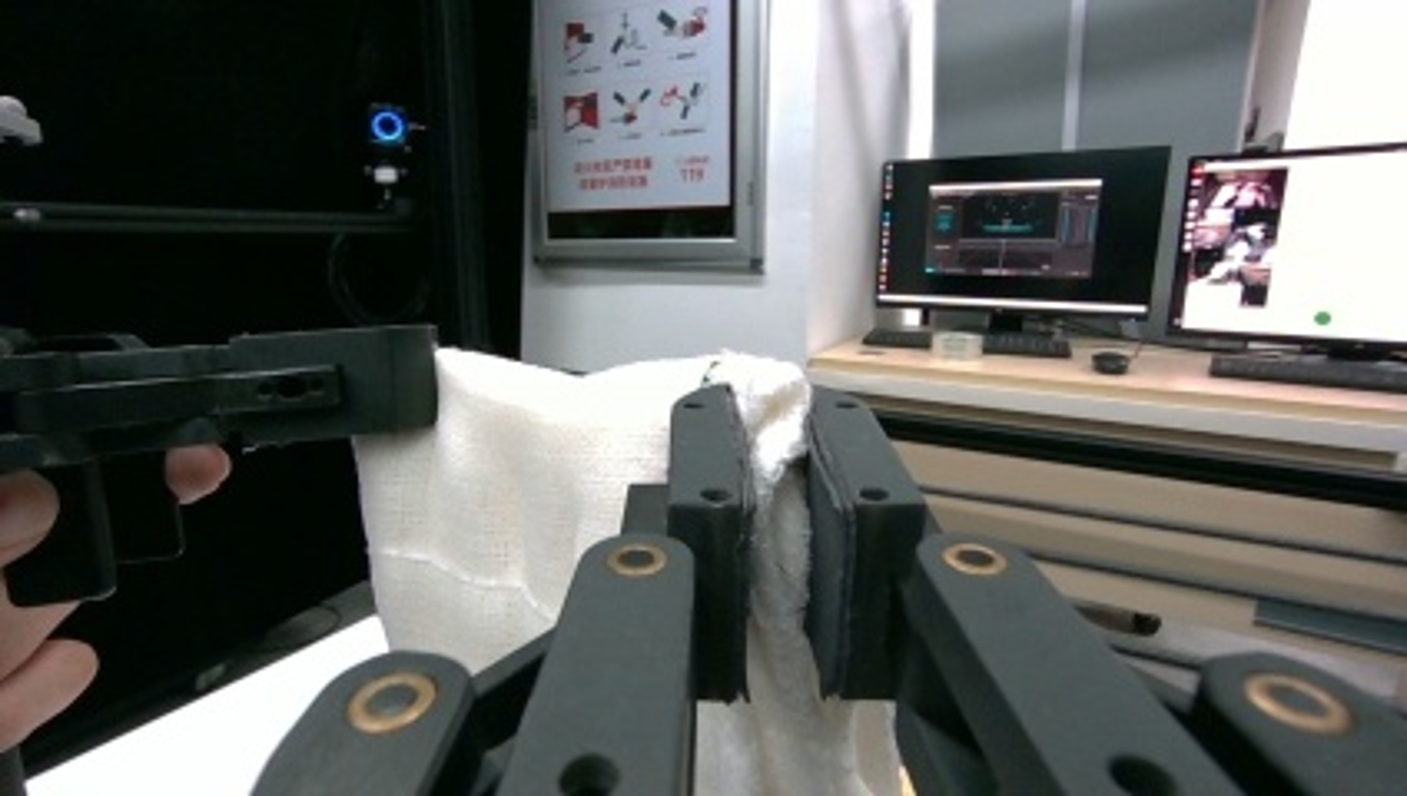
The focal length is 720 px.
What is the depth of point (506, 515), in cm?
15.5
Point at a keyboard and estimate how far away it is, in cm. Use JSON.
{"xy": [1378, 376], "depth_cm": 121.7}
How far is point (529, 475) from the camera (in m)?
0.144
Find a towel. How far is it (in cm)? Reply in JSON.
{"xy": [489, 489], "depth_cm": 15.8}
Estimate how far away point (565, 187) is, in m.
1.752
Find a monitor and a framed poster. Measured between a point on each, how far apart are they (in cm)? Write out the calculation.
Monitor: at (1017, 233), depth ≈ 165.4 cm
Framed poster: at (648, 190), depth ≈ 163.7 cm
Gap across the image ≈ 85.1 cm
Depth gap = 165.4 - 163.7 = 1.7 cm
Distance = √(gap across the image² + depth gap²) = √(85.1² + 1.7²) = 85.1 cm
